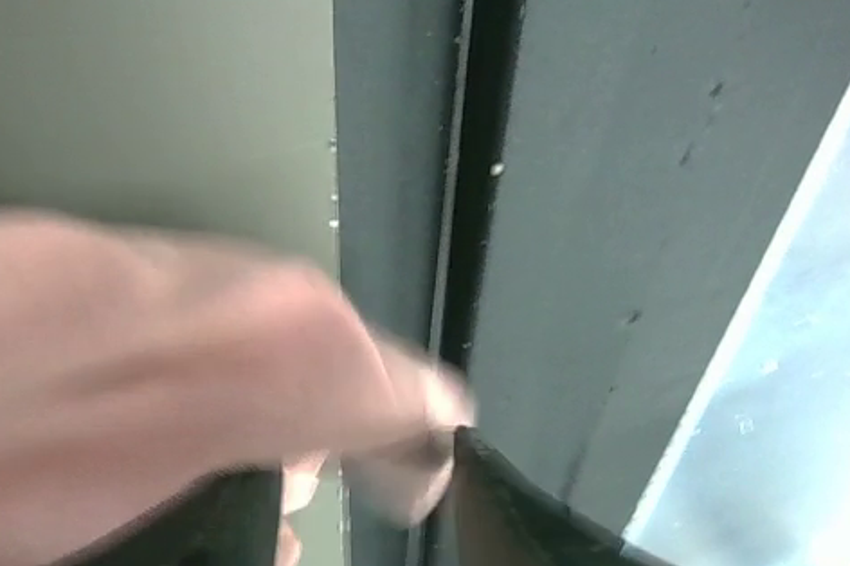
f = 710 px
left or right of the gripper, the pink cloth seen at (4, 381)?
Left
